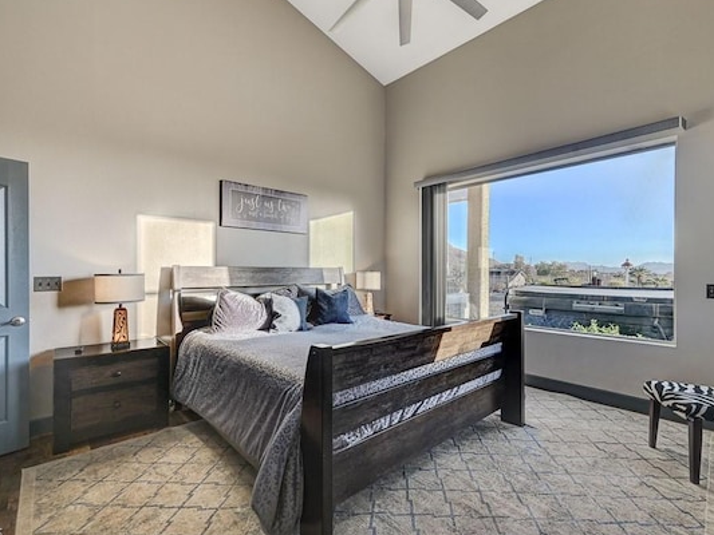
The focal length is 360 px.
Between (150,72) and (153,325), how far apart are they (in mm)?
2329

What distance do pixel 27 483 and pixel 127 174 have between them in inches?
92.8

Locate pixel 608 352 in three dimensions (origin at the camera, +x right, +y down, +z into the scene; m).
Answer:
(2.39, 0.81, 3.43)

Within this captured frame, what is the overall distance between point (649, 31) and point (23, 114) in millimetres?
5172

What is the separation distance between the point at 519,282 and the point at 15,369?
4.72 meters

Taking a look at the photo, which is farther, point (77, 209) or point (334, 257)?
point (334, 257)

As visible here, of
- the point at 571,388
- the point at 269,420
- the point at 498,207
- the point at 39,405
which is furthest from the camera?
the point at 498,207

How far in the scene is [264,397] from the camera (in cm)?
203

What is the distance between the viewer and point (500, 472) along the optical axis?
2.25 m

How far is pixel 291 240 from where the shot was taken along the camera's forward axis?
14.3 ft

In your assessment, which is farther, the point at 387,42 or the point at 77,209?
the point at 387,42

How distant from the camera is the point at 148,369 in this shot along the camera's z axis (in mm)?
2852

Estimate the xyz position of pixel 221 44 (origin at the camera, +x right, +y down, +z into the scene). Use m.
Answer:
(-1.41, -2.33, 3.75)

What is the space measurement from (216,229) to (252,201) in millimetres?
517

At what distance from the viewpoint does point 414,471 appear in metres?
2.27

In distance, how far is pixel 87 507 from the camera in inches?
75.4

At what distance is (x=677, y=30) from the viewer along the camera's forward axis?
119 inches

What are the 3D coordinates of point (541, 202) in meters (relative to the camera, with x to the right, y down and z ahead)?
(2.09, -0.73, 4.07)

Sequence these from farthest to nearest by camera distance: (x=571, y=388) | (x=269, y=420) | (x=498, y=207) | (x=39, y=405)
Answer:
1. (x=498, y=207)
2. (x=571, y=388)
3. (x=39, y=405)
4. (x=269, y=420)

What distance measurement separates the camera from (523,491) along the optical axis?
2.06 m

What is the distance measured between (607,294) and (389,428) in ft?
9.59

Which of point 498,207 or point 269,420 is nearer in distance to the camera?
point 269,420

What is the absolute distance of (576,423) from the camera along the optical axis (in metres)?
2.99
